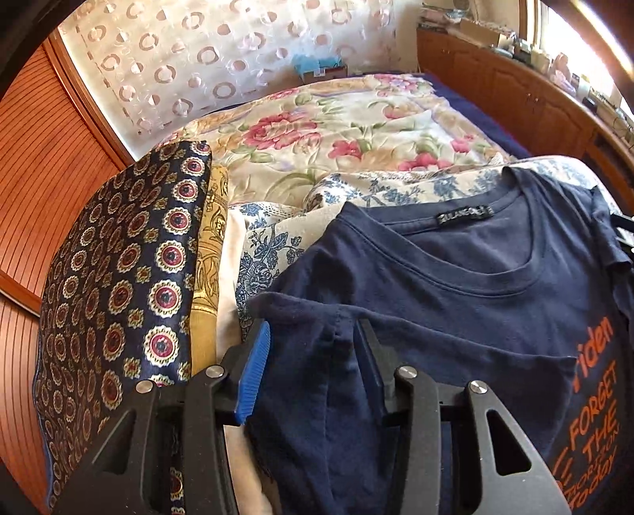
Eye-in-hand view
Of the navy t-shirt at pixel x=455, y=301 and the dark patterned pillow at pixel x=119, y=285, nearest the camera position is the dark patterned pillow.
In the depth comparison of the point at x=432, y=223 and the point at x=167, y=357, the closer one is the point at x=167, y=357.
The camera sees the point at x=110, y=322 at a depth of 7.4 cm.
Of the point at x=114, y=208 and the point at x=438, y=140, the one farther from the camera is the point at x=438, y=140.
